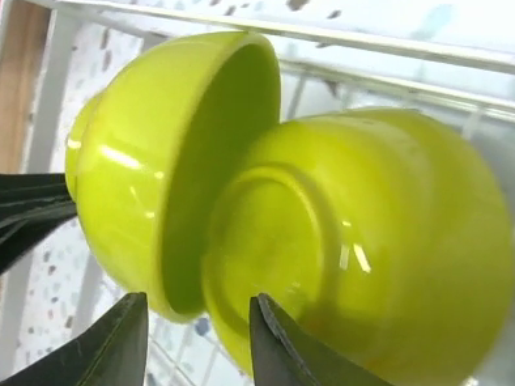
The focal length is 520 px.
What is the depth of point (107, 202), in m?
0.16
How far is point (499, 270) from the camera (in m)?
0.14
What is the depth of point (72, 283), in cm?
51.9
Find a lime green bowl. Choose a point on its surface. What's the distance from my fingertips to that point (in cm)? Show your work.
Where the fingertips would meet: pixel (196, 304), depth ~ 14.9 cm
Lime green bowl: pixel (160, 141), depth ~ 14.9 cm
Ahead = object depth - fingertip depth = 14.9 - 14.9 = 0.0 cm
Right of the fingertips ~ -1.0 cm
Down from the fingertips ~ -4.7 cm
Total distance = sqrt(ahead**2 + right**2 + down**2) = sqrt(0.0**2 + (-1.0)**2 + (-4.7)**2) = 4.8 cm
